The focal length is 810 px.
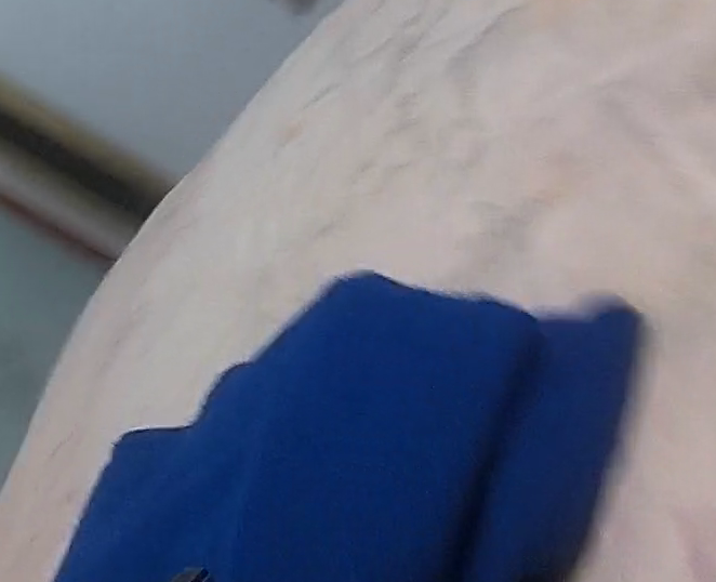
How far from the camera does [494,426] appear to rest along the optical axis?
0.145 meters

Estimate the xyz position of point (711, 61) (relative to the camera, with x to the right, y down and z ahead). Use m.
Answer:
(0.081, -0.056, 0.169)

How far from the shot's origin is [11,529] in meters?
0.614

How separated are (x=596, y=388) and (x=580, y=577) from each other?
0.117ft

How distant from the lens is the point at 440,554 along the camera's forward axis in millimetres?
133

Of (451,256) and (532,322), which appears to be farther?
(451,256)

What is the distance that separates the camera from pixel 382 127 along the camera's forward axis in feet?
1.114

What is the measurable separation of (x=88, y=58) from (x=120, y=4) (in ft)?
0.478

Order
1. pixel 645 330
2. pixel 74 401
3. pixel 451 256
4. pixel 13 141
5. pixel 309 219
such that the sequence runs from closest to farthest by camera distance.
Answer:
pixel 645 330, pixel 451 256, pixel 309 219, pixel 74 401, pixel 13 141

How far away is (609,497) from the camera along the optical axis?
0.131 metres

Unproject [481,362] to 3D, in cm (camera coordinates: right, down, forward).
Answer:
(2.4, 1.4, 15.4)

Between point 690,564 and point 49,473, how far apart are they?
1.861ft

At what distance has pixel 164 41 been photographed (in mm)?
1568

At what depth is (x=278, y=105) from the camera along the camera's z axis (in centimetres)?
57.6

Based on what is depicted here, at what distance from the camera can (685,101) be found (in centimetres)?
17.1

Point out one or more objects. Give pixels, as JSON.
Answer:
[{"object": "blue garment", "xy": [374, 473]}]

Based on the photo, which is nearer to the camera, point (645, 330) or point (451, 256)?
point (645, 330)

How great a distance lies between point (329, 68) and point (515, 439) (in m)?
0.402
